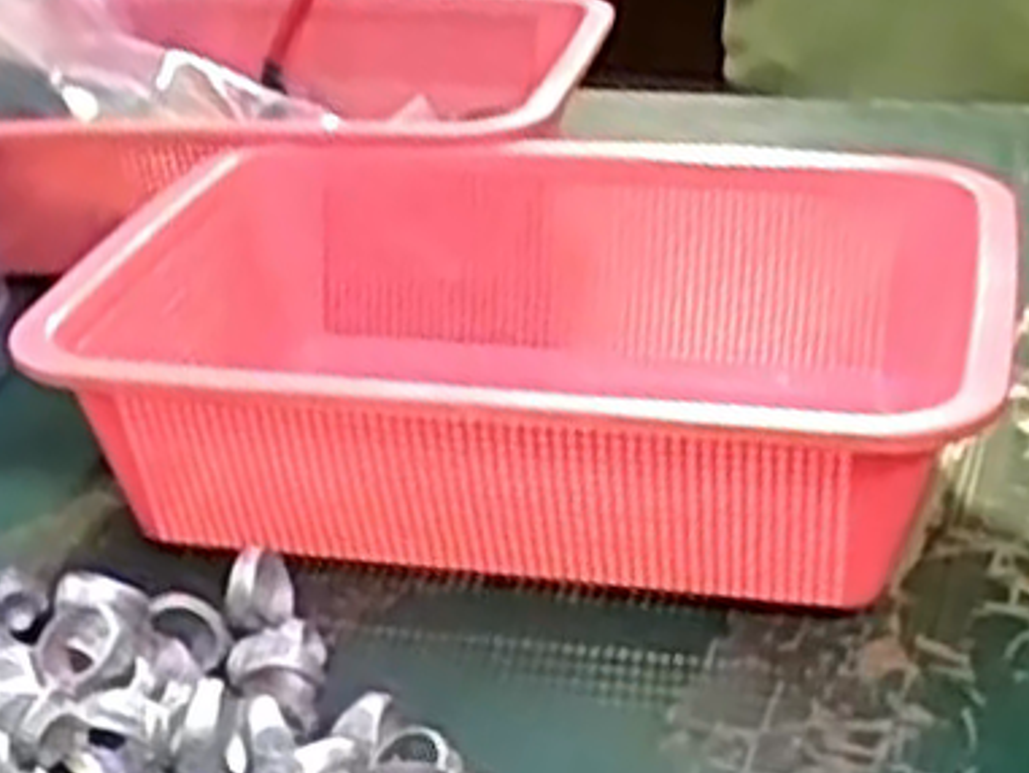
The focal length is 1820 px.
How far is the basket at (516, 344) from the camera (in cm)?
62.9
